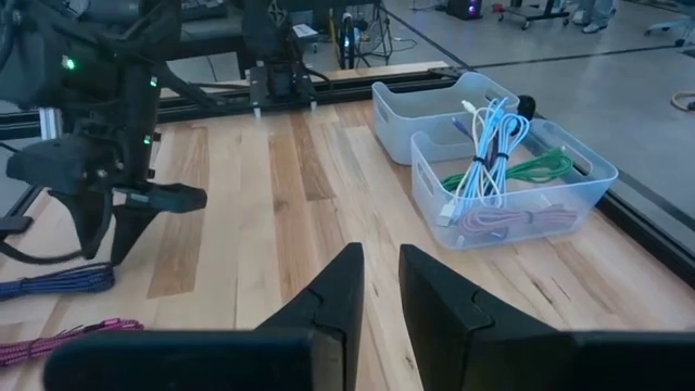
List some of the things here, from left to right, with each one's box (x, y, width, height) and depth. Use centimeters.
pink braided cable: [0, 318, 143, 49]; 30.2 cm
translucent plastic bin: [372, 72, 147, 93]; 46.9 cm
translucent plastic bin: [412, 119, 206, 131]; 37.1 cm
green cable bundle: [442, 148, 131, 44]; 42.2 cm
pink braided cable: [459, 205, 119, 31]; 36.9 cm

